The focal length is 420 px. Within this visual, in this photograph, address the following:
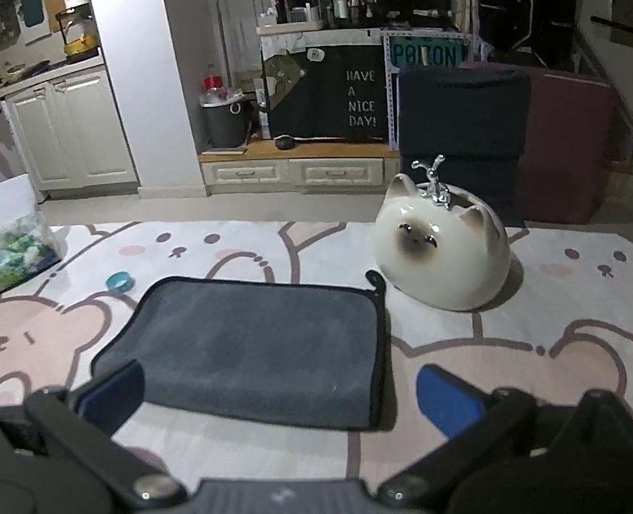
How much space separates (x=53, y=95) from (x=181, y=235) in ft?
7.148

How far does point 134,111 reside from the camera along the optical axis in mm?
2058

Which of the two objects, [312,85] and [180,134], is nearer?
[312,85]

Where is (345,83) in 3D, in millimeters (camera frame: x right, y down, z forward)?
(149, -843, 1929)

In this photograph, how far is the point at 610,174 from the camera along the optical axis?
71.92 inches

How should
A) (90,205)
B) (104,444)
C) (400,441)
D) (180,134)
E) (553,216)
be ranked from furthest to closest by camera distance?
(90,205), (180,134), (553,216), (400,441), (104,444)

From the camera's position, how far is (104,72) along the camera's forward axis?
1941 millimetres

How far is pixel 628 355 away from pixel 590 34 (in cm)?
180.1

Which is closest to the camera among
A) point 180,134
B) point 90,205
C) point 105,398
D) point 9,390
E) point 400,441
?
point 105,398

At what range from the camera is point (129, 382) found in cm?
11.2

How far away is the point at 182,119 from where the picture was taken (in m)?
2.067

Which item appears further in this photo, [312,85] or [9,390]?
[312,85]

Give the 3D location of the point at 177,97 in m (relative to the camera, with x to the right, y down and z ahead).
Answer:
(-0.704, -0.836, 1.991)

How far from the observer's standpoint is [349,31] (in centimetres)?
176.3

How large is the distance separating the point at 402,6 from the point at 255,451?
87.14 inches

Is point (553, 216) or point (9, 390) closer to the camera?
point (9, 390)

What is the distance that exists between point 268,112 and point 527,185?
133.0 centimetres

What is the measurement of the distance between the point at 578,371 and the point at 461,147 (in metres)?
0.869

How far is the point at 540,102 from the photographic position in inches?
58.27

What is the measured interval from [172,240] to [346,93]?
1592 millimetres

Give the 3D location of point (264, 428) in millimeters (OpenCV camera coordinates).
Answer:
(-45, 156, 359)

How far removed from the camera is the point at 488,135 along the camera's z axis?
42.58 inches

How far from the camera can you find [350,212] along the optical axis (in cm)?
204.5
